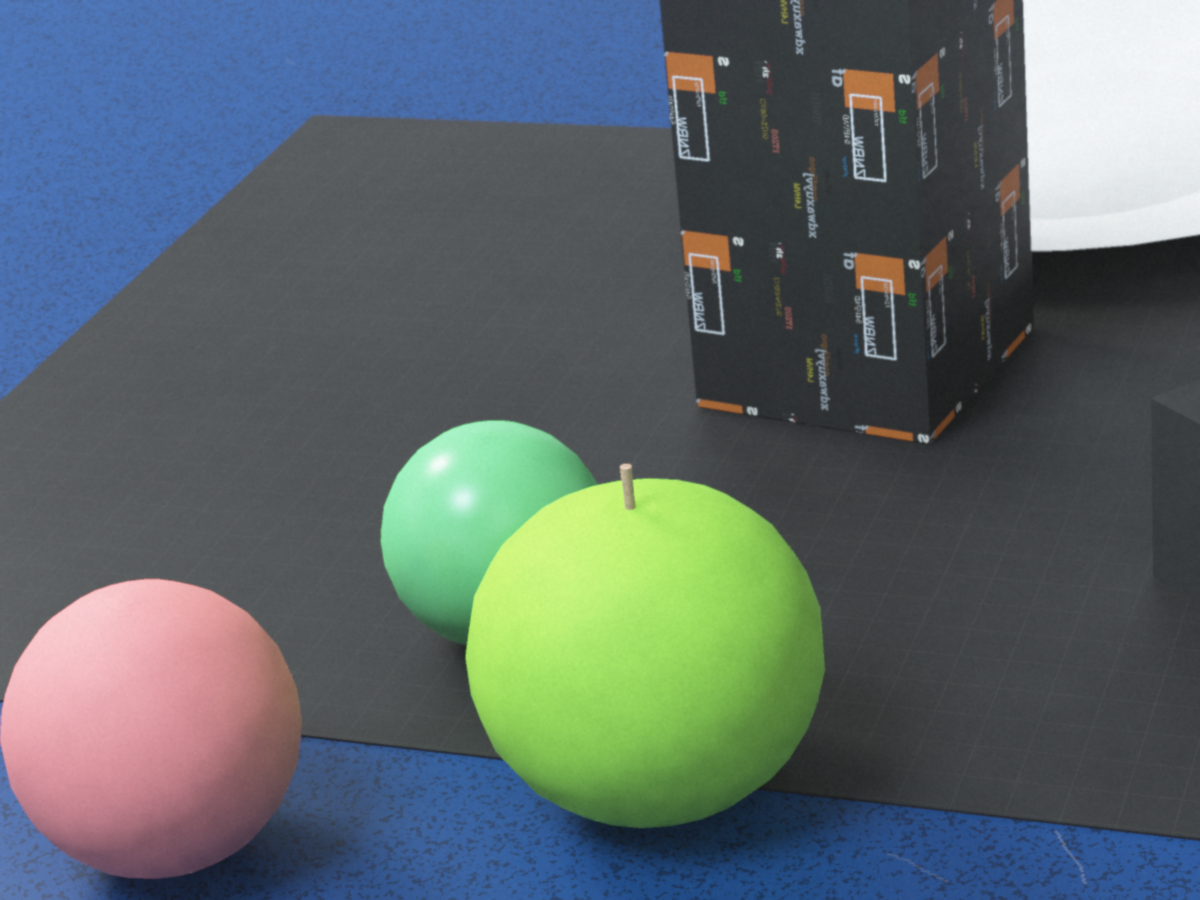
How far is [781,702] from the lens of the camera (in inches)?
24.84

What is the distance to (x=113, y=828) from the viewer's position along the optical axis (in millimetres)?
629

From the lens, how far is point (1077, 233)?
891 millimetres

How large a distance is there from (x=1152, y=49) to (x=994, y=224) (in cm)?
24.3

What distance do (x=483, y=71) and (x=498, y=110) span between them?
43mm

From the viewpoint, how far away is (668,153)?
1.016 metres

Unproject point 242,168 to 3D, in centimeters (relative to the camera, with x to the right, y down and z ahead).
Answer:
(-12.8, -10.1, 104.5)

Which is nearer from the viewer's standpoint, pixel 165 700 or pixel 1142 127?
pixel 165 700

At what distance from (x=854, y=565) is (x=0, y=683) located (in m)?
0.221

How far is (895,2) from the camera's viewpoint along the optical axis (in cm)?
74.9

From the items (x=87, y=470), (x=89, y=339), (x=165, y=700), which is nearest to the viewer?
(x=165, y=700)

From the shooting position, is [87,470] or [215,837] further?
[87,470]

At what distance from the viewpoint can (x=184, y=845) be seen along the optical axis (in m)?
0.635

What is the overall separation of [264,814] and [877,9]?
26.5 cm

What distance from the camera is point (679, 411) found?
33.11 inches

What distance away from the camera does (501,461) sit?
70.7 centimetres

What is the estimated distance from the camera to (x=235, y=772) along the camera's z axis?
24.88 inches

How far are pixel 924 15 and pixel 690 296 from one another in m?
0.112

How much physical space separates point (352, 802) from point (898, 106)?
0.234 m

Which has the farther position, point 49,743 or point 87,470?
point 87,470

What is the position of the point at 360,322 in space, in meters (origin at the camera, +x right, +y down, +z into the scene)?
(-0.075, -0.040, 0.917)

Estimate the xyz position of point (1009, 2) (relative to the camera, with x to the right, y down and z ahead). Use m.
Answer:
(0.113, -0.124, 0.809)

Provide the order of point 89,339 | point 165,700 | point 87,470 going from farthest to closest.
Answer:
point 89,339
point 87,470
point 165,700
